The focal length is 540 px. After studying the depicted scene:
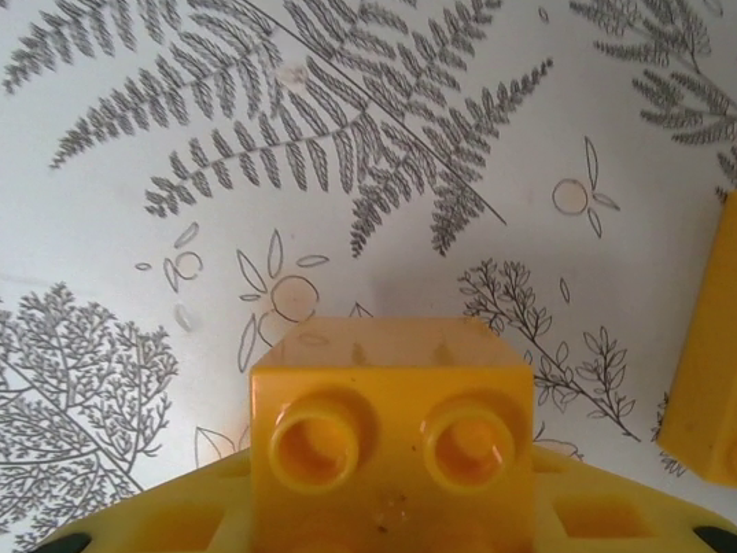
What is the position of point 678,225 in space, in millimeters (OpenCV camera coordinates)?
(73, -12, 123)

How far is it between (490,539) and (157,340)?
0.283 ft

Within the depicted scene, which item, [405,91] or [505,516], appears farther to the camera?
[405,91]

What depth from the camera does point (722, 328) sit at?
0.379ft

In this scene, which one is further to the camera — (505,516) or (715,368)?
(715,368)

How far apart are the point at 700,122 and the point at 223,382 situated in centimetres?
12.5

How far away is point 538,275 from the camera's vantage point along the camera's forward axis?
0.403 ft

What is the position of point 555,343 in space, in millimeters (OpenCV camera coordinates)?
(44, 16, 125)

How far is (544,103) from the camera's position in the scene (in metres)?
0.118

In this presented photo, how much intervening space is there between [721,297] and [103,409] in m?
0.142

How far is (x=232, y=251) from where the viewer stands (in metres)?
0.120

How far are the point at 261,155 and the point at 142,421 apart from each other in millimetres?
66

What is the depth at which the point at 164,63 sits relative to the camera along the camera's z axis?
114 mm

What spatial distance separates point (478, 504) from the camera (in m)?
0.064

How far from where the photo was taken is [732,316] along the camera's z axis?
4.47 inches

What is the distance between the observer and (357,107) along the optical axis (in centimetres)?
11.7
